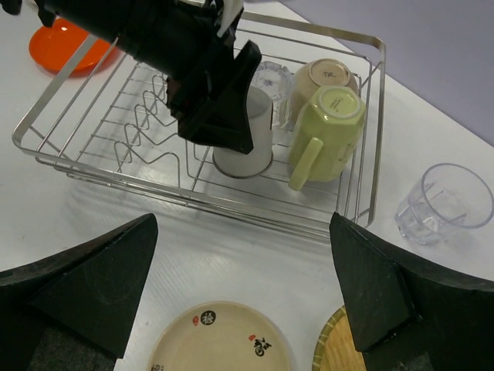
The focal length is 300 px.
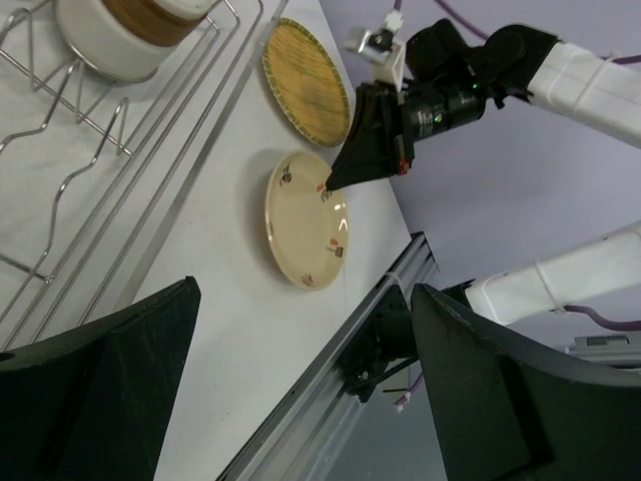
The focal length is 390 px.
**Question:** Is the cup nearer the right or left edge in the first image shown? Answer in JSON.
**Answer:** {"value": "right"}

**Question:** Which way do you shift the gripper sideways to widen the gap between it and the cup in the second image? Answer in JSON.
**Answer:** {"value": "right"}

